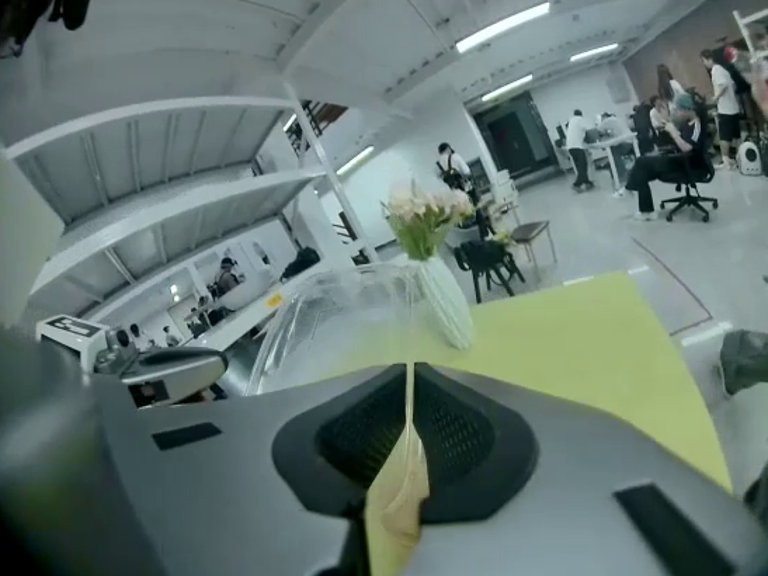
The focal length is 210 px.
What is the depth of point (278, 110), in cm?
88.3
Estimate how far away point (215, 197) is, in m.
0.56
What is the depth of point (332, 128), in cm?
394.0
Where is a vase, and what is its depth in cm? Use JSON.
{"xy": [451, 312], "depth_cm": 40.4}
